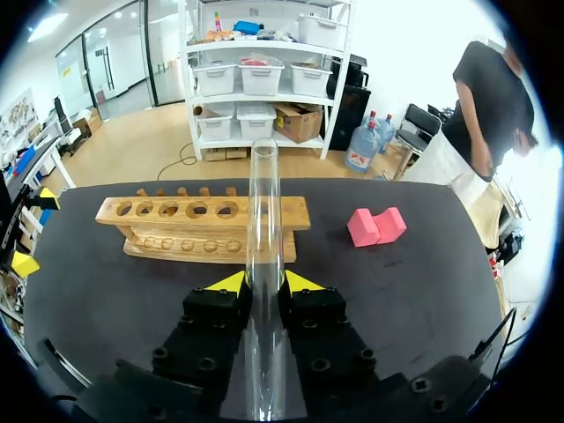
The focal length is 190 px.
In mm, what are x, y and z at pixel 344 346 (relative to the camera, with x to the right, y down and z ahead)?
(27, 52, 49)

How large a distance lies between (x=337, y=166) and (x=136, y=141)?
2.357 metres

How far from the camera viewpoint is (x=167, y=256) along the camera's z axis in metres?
0.207

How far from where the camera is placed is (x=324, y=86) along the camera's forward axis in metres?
1.147

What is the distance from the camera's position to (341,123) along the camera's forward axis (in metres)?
1.531

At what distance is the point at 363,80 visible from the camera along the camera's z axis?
4.304 feet

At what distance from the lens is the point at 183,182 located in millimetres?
301

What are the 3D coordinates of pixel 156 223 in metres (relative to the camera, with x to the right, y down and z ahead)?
(-0.109, 0.017, 0.154)

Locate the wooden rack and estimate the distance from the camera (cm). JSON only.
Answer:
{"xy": [204, 226], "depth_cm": 15.7}

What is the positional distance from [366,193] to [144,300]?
0.396m

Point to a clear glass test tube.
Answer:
(263, 204)

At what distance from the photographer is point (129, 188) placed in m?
0.282

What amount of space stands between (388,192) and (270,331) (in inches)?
14.10

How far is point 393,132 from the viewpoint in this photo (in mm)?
1641

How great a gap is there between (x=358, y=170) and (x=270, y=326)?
1753 mm

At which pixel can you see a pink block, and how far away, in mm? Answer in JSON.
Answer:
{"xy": [372, 226], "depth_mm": 225}

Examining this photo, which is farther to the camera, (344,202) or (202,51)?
(202,51)

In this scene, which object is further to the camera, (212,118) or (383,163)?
(383,163)

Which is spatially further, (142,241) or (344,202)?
(344,202)

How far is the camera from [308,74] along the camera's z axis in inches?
41.74
